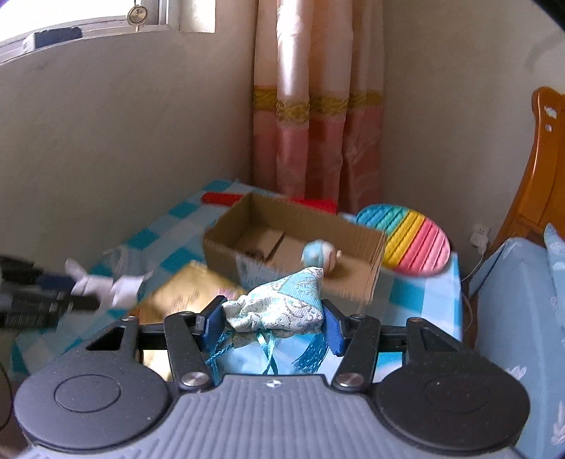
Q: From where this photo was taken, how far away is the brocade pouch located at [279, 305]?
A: Around 4.8in.
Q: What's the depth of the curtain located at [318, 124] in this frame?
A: Around 22.8in.
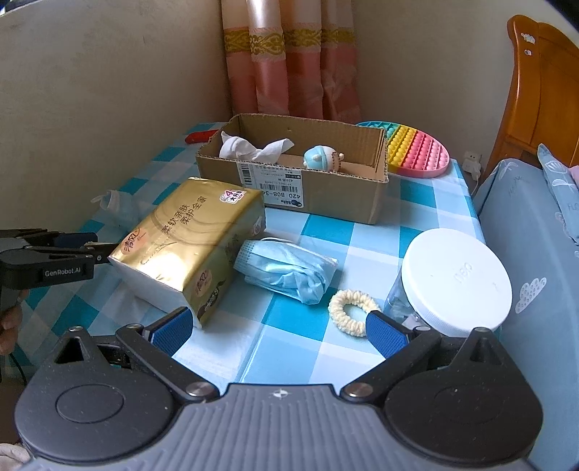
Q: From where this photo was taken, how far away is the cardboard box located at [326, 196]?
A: Around 11.4in.
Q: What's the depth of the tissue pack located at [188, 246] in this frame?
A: Around 8.1in.
